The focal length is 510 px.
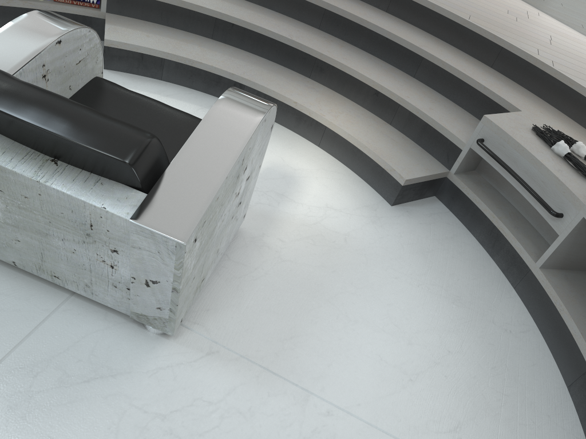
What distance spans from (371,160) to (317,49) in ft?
2.63

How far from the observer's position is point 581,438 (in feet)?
5.90

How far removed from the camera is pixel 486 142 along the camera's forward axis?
2461mm

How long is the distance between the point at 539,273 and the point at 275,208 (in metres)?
1.19

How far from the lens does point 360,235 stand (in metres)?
2.31

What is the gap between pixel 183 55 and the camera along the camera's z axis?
2.77 m

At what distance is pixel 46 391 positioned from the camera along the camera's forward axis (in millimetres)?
1381

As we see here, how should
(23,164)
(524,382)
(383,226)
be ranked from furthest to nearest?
(383,226), (524,382), (23,164)

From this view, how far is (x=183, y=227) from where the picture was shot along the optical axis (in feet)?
4.06

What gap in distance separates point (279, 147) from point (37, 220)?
149 centimetres

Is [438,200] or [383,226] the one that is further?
[438,200]

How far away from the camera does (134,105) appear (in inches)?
70.1

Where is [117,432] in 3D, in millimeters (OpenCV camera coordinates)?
(-470, 610, 1354)

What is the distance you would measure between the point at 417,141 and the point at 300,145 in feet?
2.10

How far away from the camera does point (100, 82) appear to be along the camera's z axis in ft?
5.96

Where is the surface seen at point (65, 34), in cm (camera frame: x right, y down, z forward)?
(-70, -53, 156)

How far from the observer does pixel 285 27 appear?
10.0 feet

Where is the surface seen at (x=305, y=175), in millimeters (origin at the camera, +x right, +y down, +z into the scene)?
(65, -143, 2546)

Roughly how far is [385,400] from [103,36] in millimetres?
2525

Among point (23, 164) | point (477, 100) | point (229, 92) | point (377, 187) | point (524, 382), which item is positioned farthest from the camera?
point (477, 100)

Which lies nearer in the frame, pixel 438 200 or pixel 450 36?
pixel 438 200

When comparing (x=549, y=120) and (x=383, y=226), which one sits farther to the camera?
(x=549, y=120)

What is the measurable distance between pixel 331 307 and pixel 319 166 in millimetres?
939
